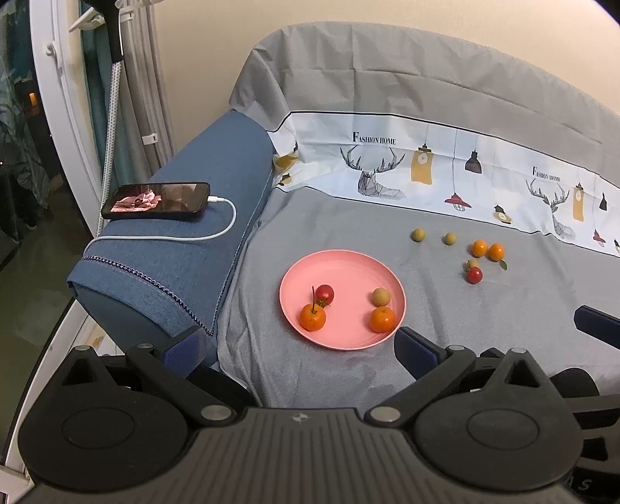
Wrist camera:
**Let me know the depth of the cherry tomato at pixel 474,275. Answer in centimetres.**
48.2

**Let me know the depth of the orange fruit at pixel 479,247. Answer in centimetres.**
53.5

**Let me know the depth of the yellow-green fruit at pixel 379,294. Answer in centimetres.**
44.9

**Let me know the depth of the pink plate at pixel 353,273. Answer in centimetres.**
49.9

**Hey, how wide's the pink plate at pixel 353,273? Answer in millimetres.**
201

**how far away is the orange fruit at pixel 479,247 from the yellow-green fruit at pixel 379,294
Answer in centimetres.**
28.0

